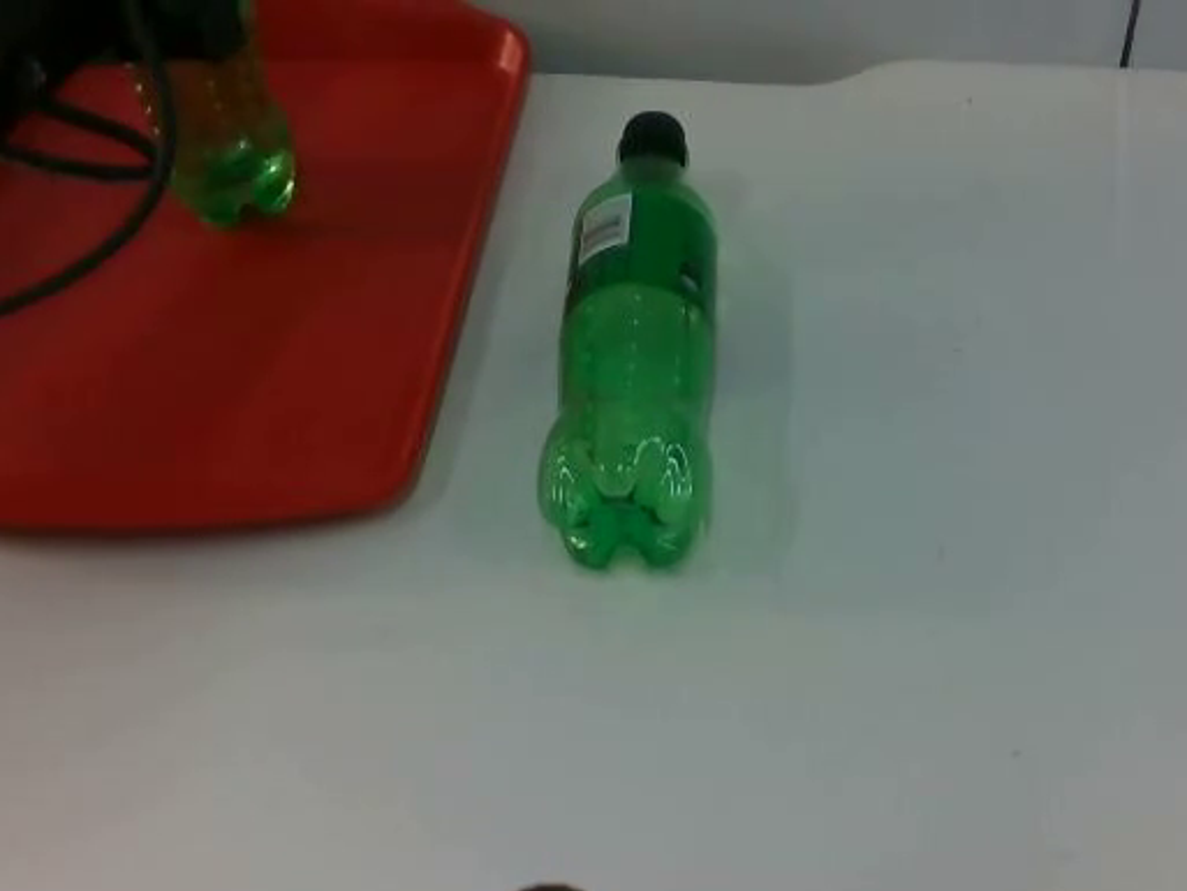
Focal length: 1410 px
Q1. Moving your eyes upward from the bottom of the picture, which do you hit first: the bottle at pixel x=623, y=468 or the black cap at pixel x=653, y=137?
A1. the bottle

Q2. If each half of the frame held a separate inventory, which half's inventory, right or left, would contain the tray at pixel x=227, y=380?
A2. left

